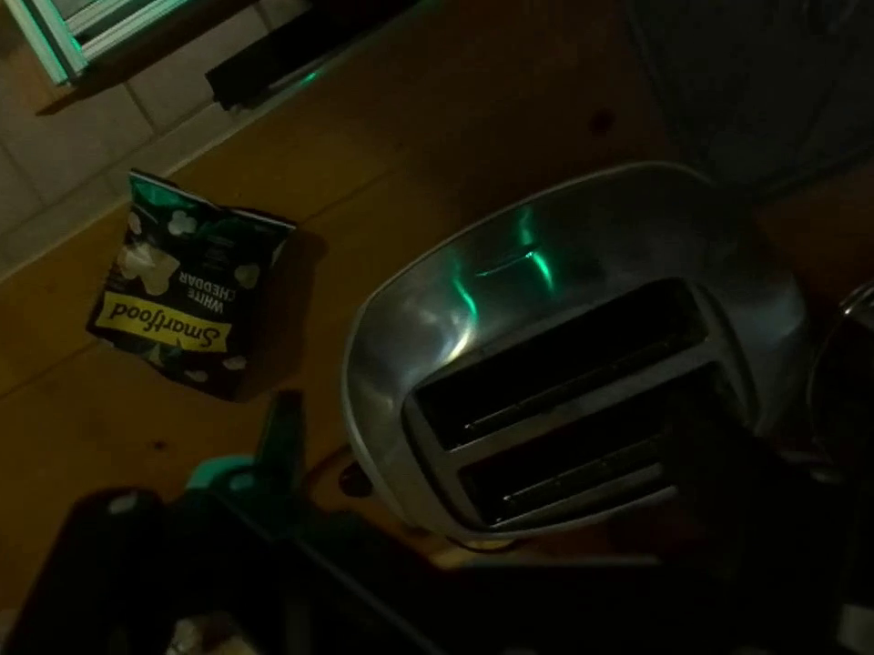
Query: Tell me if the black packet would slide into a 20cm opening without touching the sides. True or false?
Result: true
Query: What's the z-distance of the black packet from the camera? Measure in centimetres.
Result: 48.1
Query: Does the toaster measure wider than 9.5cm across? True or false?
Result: true
